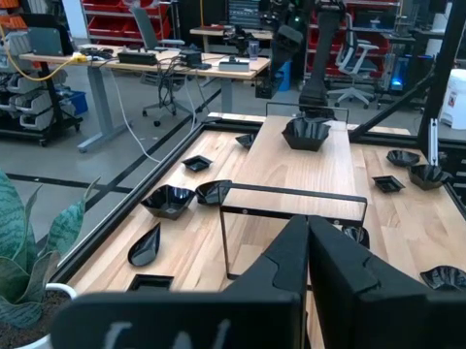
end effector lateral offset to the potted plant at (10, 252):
left by 0.301 m
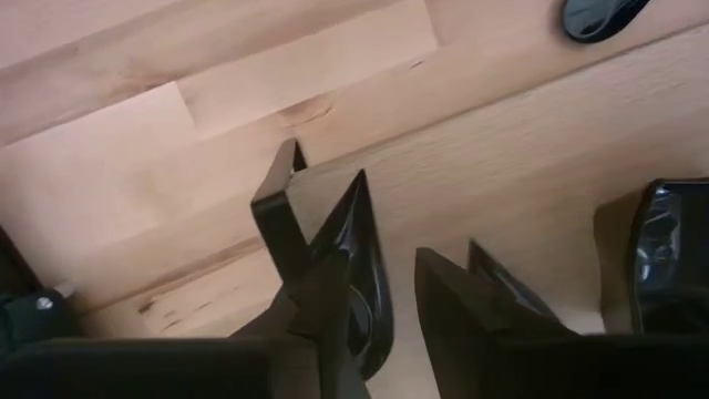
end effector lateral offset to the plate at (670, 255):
right by 0.108 m
